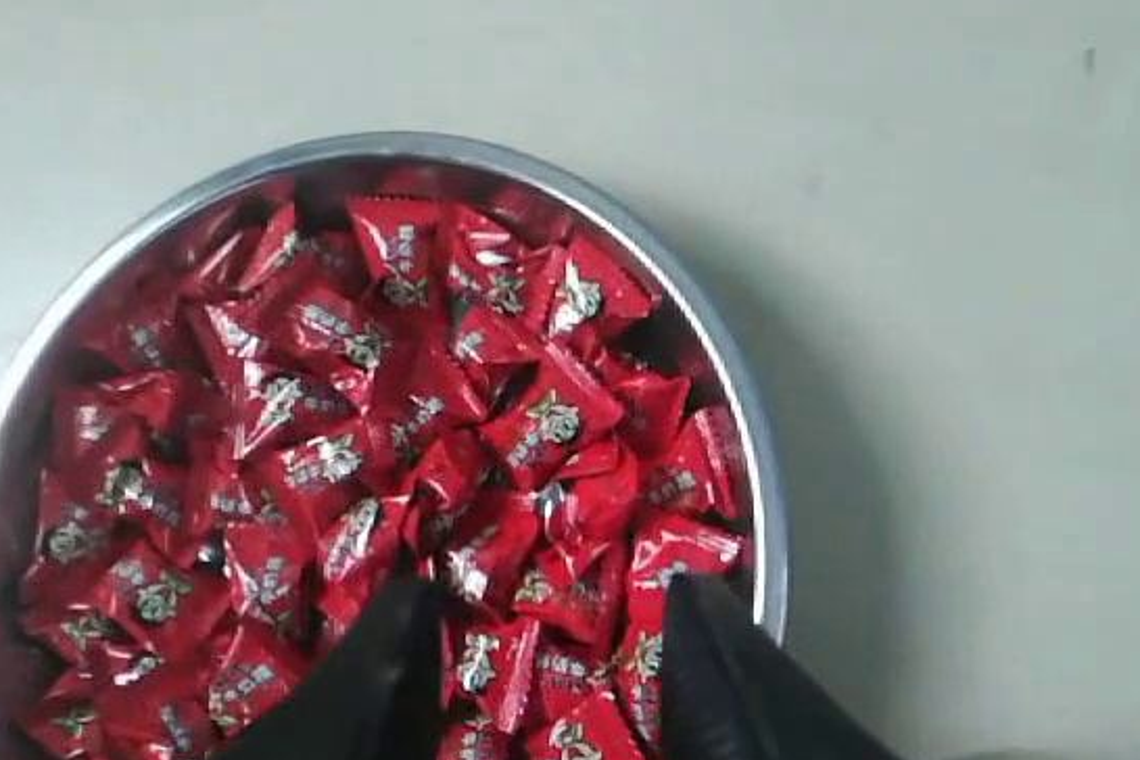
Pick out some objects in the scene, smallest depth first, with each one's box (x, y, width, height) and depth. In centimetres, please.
- red candy packet: [628, 512, 115, 119], 26.4 cm
- red candy packet: [641, 405, 102, 113], 26.5 cm
- red candy packet: [453, 618, 86, 117], 26.5 cm
- red candy packet: [512, 543, 114, 108], 26.6 cm
- red candy packet: [539, 441, 102, 102], 27.0 cm
- red candy packet: [207, 620, 98, 117], 27.5 cm
- red candy packet: [480, 345, 144, 144], 27.6 cm
- red candy packet: [443, 489, 96, 125], 27.9 cm
- red candy packet: [543, 234, 115, 104], 28.1 cm
- red candy packet: [319, 495, 88, 125], 28.5 cm
- red candy packet: [259, 418, 138, 114], 28.7 cm
- red candy packet: [223, 522, 88, 117], 29.1 cm
- red candy packet: [94, 541, 136, 119], 29.3 cm
- red candy packet: [232, 361, 121, 98], 29.5 cm
- red candy packet: [347, 198, 96, 117], 30.4 cm

